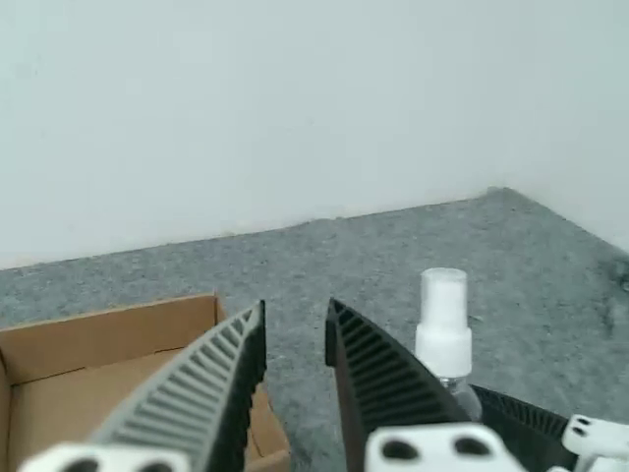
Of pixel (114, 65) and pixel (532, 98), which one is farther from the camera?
Pixel (532, 98).
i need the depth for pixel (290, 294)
48.9 cm.
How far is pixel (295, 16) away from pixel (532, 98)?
45.1 cm.
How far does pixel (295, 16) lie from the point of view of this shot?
48.1 cm.
